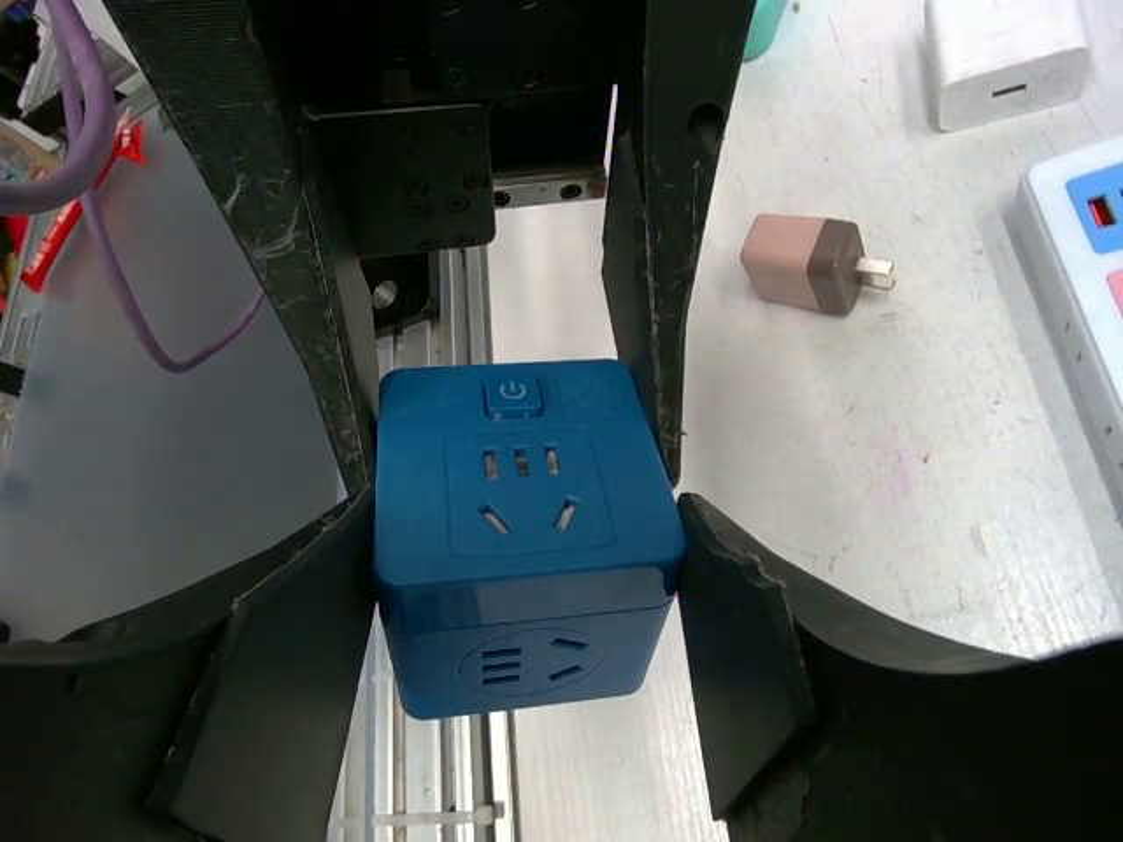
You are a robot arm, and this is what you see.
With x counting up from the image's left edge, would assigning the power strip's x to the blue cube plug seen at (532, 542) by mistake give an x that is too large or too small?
too large
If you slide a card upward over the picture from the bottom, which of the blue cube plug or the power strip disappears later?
the power strip
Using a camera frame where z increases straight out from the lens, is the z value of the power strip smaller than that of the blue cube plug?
no
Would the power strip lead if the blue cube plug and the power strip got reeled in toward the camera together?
no
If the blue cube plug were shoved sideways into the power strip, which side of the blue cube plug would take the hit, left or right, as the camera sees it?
right
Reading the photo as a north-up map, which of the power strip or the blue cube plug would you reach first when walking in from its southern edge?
the blue cube plug
